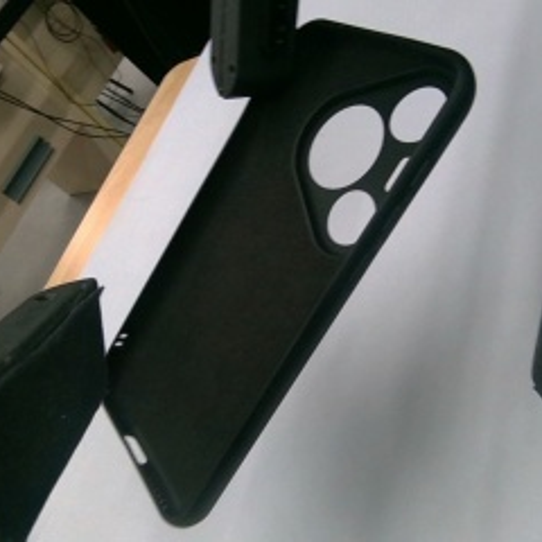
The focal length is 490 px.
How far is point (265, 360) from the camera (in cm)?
14.9
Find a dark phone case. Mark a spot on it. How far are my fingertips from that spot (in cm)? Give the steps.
Where the fingertips would meet: pixel (309, 302), depth ≈ 11.4 cm
Dark phone case: pixel (254, 276), depth ≈ 16.4 cm
Ahead = object depth − fingertip depth = 16.4 − 11.4 = 5.0 cm
Right of the fingertips ≈ -1.4 cm
Down from the fingertips ≈ -0.5 cm
Distance = √(ahead² + right² + down²) = √(5.0² + (-1.4)² + (-0.5)²) = 5.2 cm
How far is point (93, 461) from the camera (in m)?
0.321
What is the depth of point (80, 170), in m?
1.917
